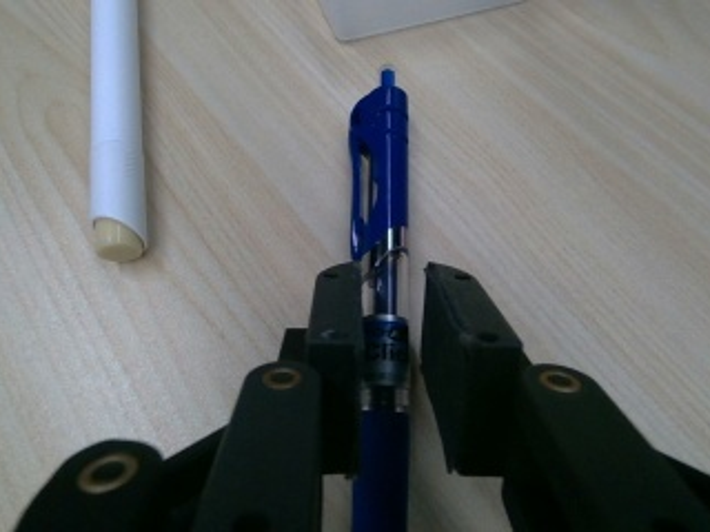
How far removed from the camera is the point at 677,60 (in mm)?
157

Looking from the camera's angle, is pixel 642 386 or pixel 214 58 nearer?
pixel 642 386

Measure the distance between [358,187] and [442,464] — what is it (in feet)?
0.226

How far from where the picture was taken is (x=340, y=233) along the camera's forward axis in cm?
12.5

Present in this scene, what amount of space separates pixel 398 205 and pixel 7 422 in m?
0.097

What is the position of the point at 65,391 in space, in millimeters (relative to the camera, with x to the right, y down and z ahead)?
(-65, 28, 105)

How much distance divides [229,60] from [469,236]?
8.9 centimetres

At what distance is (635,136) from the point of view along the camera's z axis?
14.3 centimetres

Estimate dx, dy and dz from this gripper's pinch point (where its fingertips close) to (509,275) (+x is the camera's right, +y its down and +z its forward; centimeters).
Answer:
(3.3, -0.4, 1.1)

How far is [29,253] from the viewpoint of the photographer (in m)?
0.117

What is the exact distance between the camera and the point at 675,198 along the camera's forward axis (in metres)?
0.134

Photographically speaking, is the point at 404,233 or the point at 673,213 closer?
the point at 404,233

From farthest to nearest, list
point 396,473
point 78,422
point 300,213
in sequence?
point 300,213 > point 78,422 > point 396,473

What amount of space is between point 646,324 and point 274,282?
0.302ft

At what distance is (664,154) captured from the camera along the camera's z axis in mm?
141

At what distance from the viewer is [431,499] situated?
0.337 ft

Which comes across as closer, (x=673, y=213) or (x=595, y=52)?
(x=673, y=213)

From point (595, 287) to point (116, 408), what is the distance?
117 millimetres

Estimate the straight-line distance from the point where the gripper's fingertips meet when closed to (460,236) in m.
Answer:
0.029

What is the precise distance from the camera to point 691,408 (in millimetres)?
113

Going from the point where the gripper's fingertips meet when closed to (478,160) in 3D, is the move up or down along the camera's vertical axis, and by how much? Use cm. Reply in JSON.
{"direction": "up", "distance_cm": 3.6}

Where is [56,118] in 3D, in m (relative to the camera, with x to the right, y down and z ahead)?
(-0.084, -0.042, 0.133)

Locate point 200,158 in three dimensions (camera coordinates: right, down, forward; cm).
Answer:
(-4.2, -3.0, 13.1)

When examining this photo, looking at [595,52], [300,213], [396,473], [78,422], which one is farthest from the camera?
[595,52]

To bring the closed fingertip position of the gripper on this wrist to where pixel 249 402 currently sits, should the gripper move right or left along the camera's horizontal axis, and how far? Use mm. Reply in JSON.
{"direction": "left", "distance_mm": 19}

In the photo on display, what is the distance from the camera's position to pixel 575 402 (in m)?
0.062
